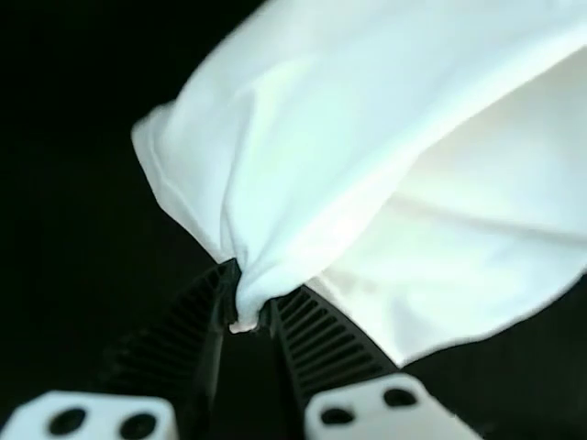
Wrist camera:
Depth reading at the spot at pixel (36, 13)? around 13.9 centimeters
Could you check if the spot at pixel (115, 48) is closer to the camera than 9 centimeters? no
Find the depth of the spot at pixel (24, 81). around 14.9 centimeters
